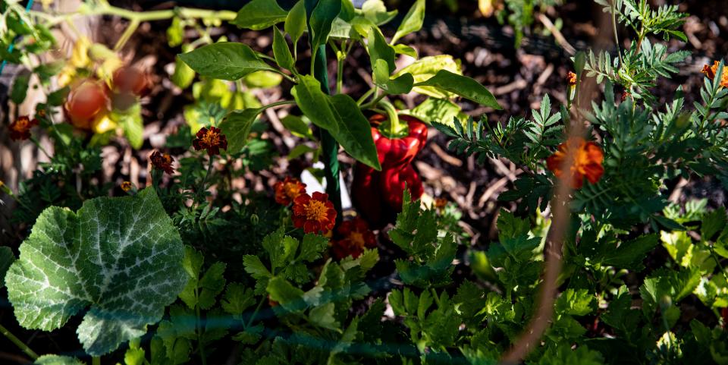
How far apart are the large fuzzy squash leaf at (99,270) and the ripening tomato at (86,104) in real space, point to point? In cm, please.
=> They're about 30.1cm apart.
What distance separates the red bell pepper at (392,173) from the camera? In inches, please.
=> Around 30.9in.
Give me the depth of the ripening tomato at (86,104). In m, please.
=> The camera is 0.903m from the ripening tomato at (86,104).
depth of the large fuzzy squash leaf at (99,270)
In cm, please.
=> Its depth is about 66.3cm.
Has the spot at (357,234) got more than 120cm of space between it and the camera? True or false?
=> false
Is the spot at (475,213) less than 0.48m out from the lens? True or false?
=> false
